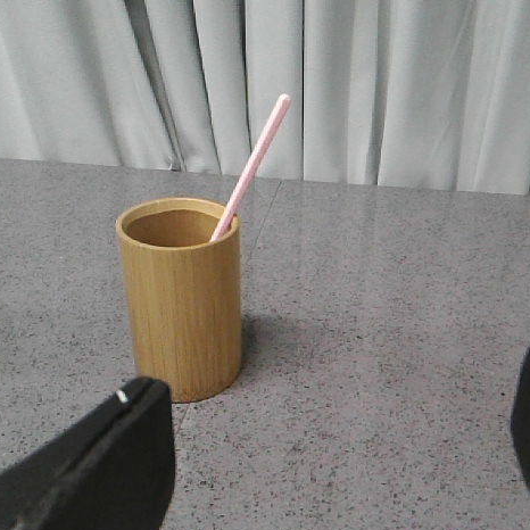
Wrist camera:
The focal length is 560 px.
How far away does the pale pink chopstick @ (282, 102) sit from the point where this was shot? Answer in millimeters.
376
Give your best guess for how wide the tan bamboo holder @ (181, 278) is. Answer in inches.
3.0
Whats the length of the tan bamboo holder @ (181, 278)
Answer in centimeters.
15.1
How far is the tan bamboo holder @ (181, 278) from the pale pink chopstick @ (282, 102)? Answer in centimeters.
13.4
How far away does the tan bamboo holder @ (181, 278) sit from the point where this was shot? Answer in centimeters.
36.6
